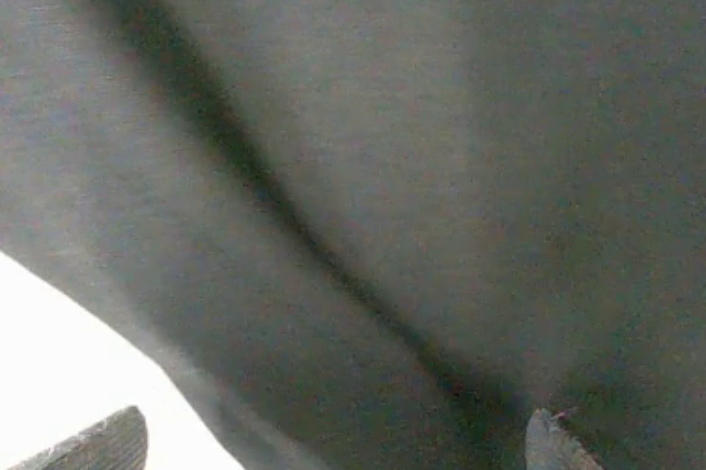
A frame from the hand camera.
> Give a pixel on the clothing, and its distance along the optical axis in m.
(499,165), 0.127 metres
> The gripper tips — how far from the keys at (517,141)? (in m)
I don't see the keys anywhere in the frame.
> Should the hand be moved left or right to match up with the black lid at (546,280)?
I can't see the black lid here.
